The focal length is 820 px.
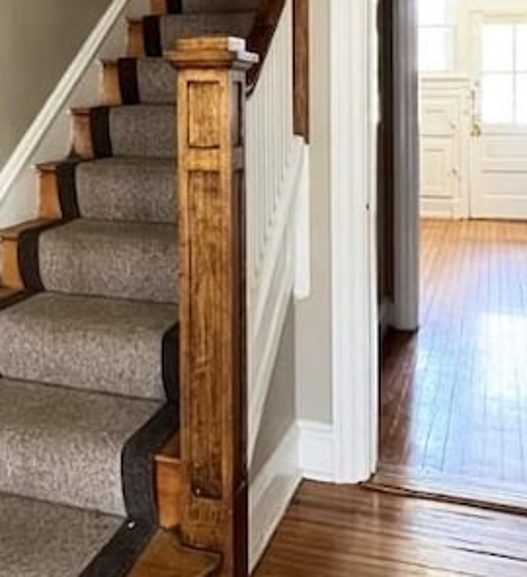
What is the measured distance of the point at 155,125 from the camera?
3.02 metres

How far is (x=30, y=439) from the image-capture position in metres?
2.12

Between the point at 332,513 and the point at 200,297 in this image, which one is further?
the point at 332,513

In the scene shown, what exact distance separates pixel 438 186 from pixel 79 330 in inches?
275

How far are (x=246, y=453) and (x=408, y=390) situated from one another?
1.72m

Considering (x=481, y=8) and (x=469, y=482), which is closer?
(x=469, y=482)

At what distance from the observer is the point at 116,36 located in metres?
3.28

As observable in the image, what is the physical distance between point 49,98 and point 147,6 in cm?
90

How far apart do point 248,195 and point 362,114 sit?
656mm

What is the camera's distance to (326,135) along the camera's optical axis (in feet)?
8.29

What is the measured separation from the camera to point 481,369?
13.0 feet

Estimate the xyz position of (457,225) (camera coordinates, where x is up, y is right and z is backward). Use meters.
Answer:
(0.67, 1.95, -8.48)

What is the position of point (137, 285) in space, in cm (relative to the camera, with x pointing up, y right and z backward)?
(1, -39, -254)

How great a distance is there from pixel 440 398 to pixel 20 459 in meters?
1.96

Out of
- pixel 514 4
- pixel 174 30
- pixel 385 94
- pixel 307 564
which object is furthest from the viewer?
pixel 514 4

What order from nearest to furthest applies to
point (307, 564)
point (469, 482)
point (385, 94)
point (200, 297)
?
1. point (200, 297)
2. point (307, 564)
3. point (469, 482)
4. point (385, 94)

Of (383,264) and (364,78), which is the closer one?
(364,78)

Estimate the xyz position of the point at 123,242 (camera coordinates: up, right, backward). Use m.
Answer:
(0.15, -0.44, -2.54)

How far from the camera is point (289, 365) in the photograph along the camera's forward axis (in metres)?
2.66

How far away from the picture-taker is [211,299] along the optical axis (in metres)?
1.84

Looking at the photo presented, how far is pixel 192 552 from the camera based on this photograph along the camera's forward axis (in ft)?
6.54

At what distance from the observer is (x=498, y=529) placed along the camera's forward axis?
2520 mm

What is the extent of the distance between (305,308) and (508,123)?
660cm
